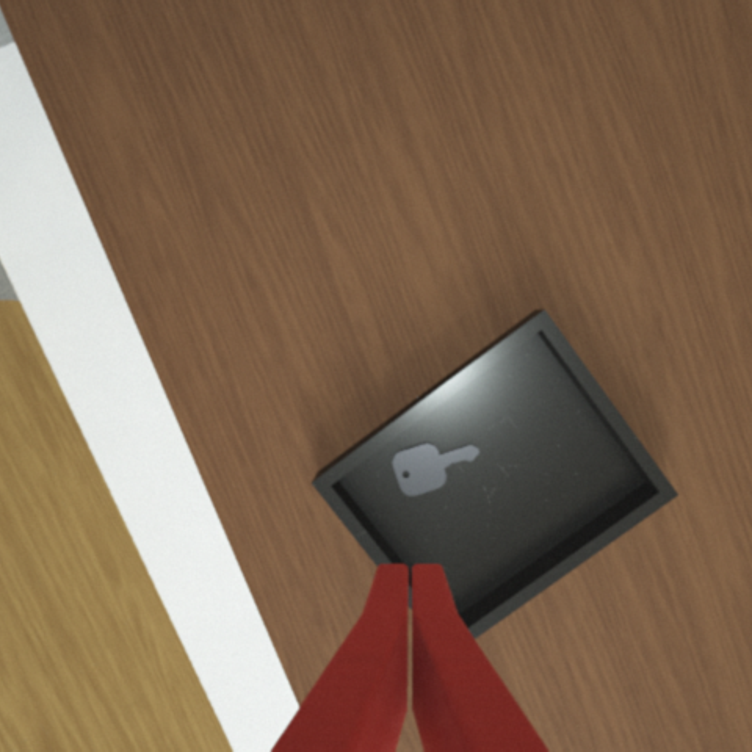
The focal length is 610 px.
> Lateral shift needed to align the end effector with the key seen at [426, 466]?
0.009 m right.
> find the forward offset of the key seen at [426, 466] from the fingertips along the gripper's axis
About 0.182 m.
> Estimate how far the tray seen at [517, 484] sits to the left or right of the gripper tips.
0.060 m right.
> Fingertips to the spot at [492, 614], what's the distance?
About 0.193 m.
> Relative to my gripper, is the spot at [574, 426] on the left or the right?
Right.
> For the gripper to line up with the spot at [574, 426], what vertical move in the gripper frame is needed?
0.011 m up.
